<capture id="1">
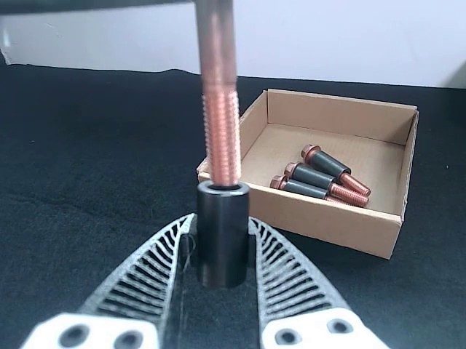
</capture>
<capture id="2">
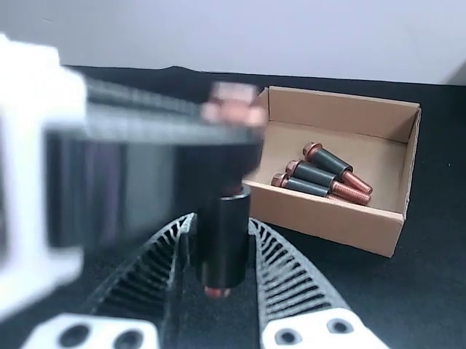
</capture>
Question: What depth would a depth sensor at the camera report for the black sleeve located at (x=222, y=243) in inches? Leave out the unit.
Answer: 4.6

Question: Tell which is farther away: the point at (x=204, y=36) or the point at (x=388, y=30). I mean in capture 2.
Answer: point at (x=204, y=36)

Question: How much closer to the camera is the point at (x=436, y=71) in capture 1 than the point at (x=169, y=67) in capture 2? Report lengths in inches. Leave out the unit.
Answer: 5.5

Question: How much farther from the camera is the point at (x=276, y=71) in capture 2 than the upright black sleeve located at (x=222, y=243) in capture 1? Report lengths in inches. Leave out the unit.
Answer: 15.7

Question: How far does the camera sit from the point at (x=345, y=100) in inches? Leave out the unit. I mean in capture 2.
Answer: 13.7

